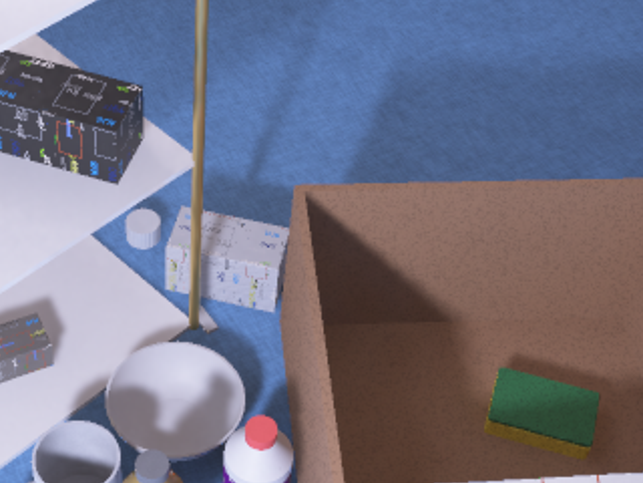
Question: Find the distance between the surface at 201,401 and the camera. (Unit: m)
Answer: 1.37 metres

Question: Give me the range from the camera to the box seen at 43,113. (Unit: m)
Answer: 1.17 metres

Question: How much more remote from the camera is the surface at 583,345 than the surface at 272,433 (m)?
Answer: 0.27 metres

